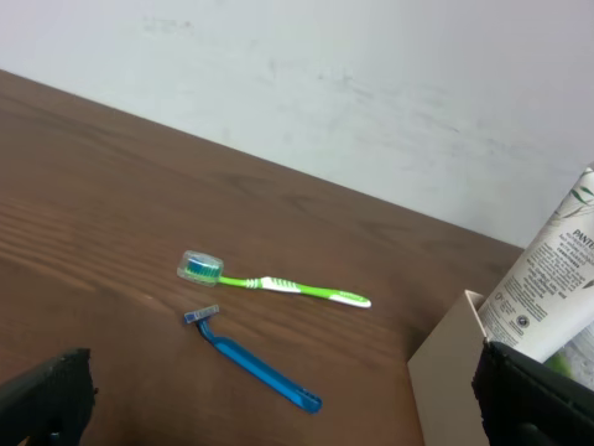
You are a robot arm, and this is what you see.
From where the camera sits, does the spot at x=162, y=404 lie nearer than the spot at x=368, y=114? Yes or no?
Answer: Yes
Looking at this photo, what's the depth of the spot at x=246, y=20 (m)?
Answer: 0.514 m
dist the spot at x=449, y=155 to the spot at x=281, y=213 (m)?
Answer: 0.284 m
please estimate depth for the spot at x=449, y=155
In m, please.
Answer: 0.607 m
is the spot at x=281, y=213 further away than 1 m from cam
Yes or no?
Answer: No
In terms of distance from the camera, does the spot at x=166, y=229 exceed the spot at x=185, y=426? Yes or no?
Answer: Yes
